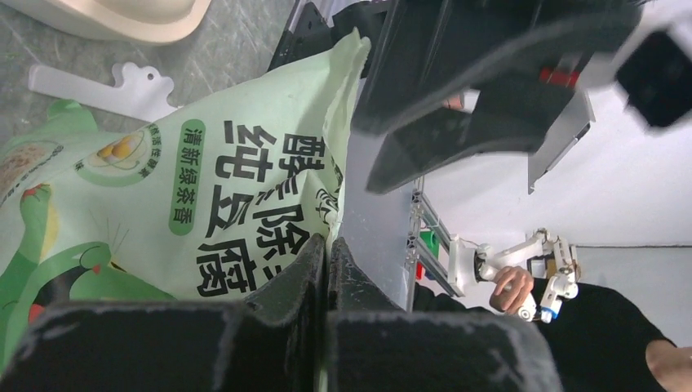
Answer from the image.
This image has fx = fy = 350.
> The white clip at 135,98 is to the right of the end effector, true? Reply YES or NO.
NO
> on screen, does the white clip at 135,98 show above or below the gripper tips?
above
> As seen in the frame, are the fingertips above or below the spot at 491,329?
above
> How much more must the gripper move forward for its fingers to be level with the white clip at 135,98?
0.179 m
